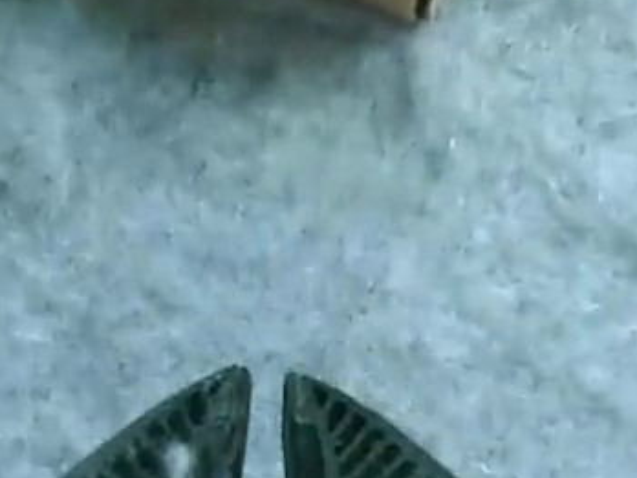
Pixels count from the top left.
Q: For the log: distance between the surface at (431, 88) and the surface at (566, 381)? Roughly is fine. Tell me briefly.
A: I get 6 cm.
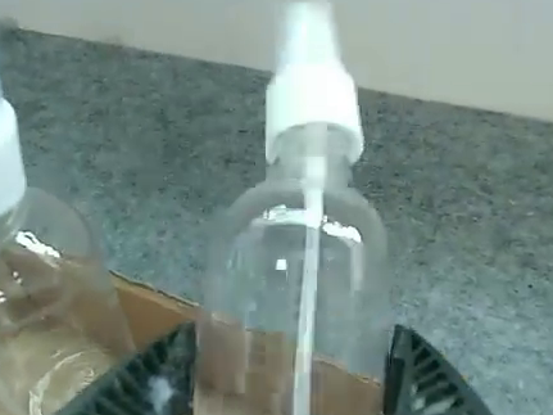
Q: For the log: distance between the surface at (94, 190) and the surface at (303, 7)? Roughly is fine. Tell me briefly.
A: I get 13 cm.
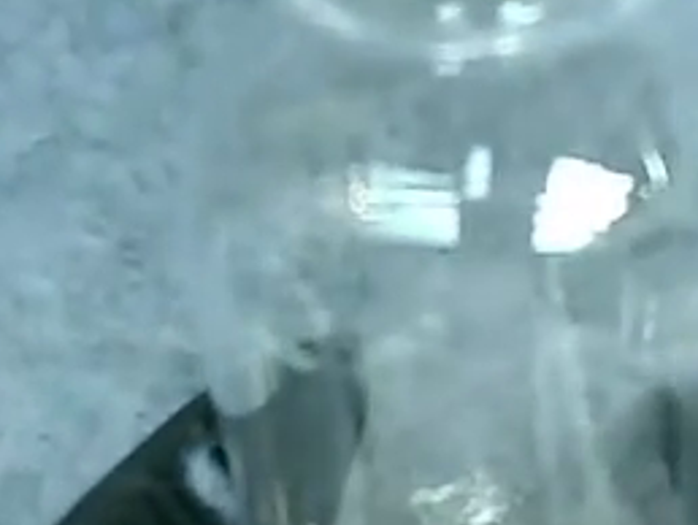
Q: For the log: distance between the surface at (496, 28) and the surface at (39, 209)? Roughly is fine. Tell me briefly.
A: I get 5 cm.
